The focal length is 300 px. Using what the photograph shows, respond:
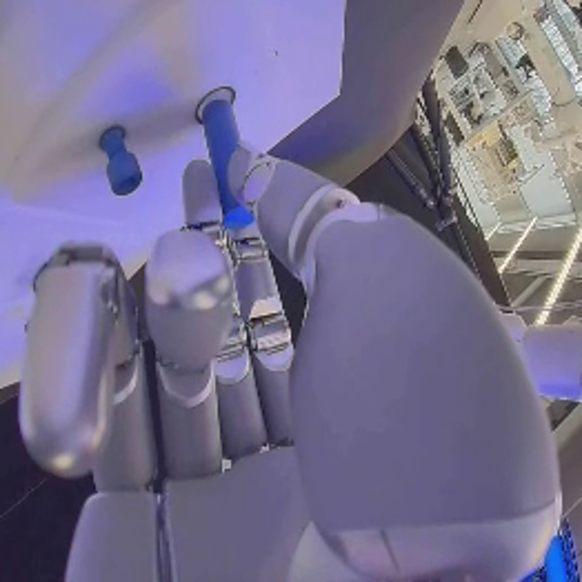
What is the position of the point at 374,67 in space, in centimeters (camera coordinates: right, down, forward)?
(6.9, -15.2, 22.0)

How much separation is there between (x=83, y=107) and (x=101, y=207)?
0.06 m

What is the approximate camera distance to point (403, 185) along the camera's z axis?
643 mm

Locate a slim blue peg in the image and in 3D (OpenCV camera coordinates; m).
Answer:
(218, 147), at (-0.033, -0.050, 0.125)

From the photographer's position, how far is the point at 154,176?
6.06 inches

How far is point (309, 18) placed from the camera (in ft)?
0.41

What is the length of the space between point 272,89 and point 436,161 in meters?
0.58

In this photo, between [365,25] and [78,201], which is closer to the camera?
[78,201]

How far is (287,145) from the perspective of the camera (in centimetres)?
24.6

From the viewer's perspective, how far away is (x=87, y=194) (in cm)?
12.5

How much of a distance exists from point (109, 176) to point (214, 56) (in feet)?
0.19

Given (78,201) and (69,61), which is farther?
(78,201)

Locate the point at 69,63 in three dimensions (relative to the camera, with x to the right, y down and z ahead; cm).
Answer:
(-7.0, -5.4, 6.8)

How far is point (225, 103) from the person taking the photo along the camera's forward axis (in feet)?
0.42

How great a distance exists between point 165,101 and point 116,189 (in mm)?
38

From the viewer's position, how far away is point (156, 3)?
0.07 m

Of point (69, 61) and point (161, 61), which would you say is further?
point (161, 61)

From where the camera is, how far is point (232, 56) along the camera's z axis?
0.12 m
